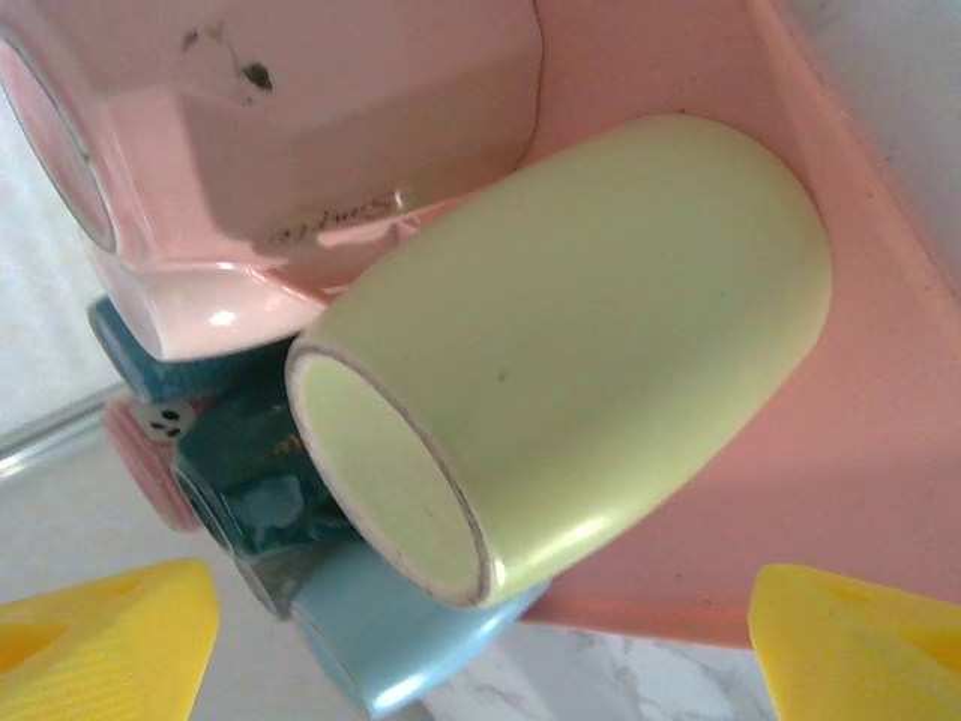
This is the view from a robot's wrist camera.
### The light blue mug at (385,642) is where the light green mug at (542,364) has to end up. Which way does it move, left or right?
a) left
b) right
a

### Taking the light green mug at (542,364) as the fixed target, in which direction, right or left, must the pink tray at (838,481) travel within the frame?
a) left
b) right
a

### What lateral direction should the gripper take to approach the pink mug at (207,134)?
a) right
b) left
b

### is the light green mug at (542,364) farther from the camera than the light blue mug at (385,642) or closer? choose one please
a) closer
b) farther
a

